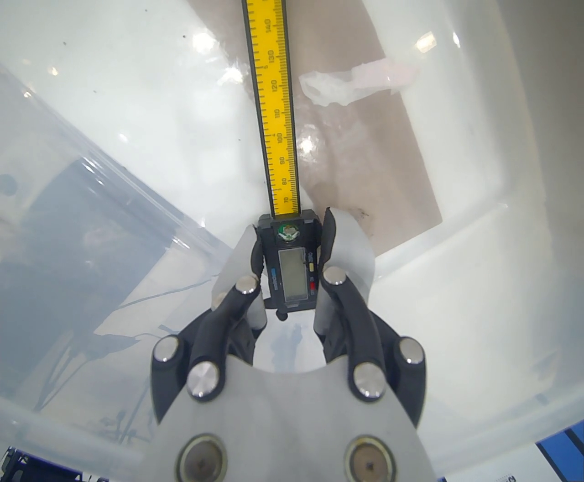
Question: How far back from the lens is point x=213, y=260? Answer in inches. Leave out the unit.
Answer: 5.6

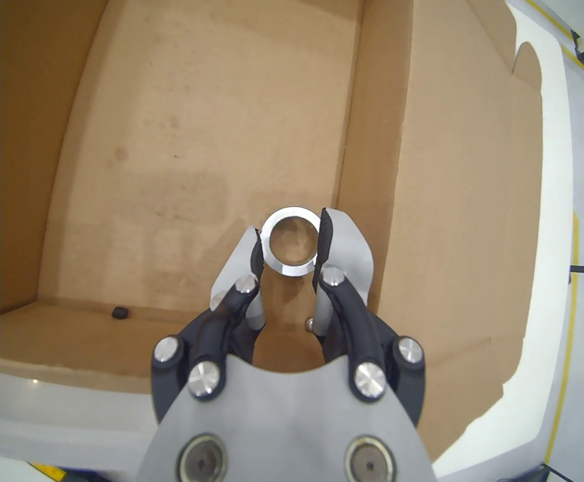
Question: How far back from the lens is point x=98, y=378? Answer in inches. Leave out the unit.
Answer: 3.4

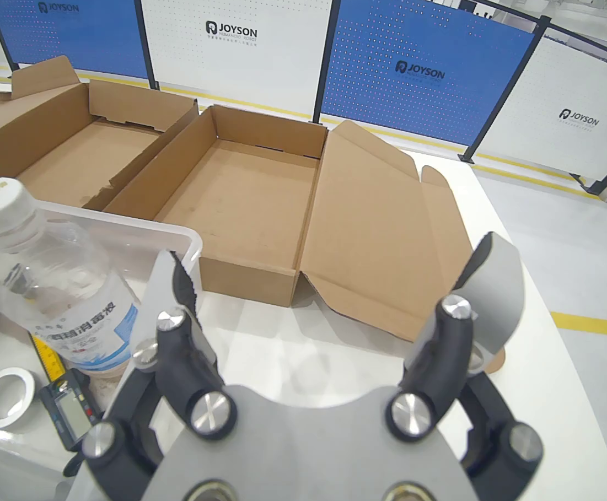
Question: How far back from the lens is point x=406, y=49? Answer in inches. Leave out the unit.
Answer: 68.3

